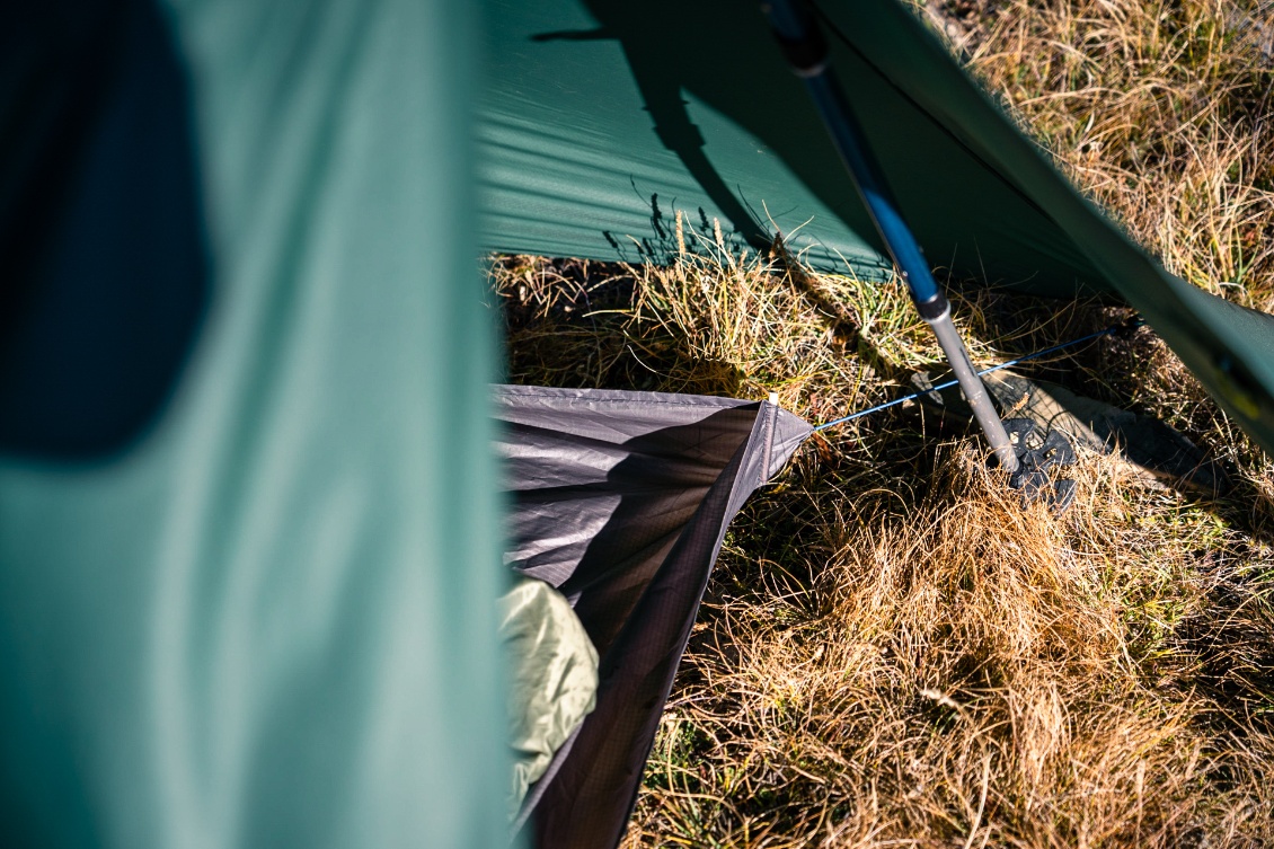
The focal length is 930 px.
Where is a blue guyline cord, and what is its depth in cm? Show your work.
Pixel: (982, 372)
Opposite edges: (814, 429), (1125, 324)
Size in the image = √((1125 − 814)² + (429 − 324)²) = 328 px
Physical size ≈ 29.0 cm
Distance = focal length × physical size / size in the image = 930 × 29.0 / 328 = 82.2 cm
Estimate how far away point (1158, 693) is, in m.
0.719
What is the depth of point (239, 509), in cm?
37.6
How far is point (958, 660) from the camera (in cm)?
72.7
